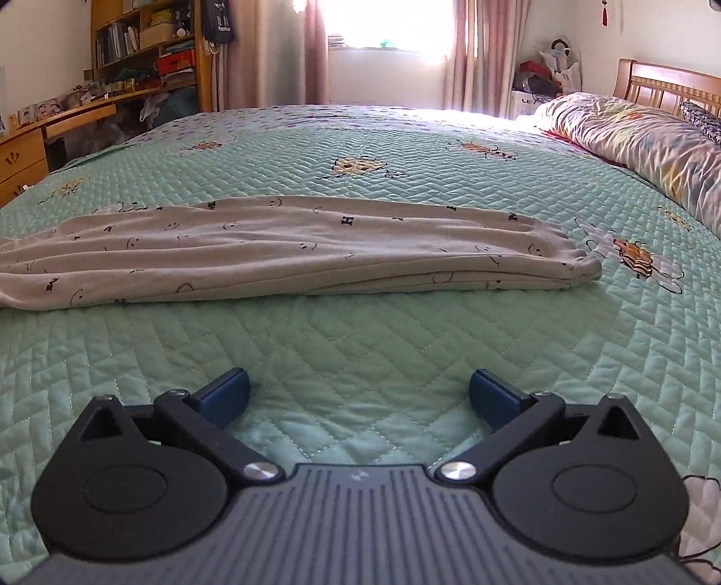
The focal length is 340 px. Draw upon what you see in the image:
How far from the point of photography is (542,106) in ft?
3.870

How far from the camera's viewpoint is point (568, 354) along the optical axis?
0.152 m

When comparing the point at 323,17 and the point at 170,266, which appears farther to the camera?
the point at 323,17

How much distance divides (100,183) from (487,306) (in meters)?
0.623

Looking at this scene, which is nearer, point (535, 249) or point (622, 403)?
point (622, 403)

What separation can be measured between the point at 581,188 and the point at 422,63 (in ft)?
6.677

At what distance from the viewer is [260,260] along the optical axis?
0.195 meters

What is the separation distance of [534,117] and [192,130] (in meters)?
1.369

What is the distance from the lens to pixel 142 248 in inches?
8.42

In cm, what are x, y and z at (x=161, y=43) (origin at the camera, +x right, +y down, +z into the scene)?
(-128.7, -161.1, 140.7)

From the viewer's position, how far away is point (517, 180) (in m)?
0.417

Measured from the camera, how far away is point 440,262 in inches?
7.44

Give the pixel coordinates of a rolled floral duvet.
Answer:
[640, 144]

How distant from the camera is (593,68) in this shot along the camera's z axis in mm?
1358

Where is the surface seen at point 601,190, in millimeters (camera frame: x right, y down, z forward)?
(389, -170, 429)

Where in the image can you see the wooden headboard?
(667, 83)

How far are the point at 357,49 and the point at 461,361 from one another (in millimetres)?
2406

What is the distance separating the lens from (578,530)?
0.035 m
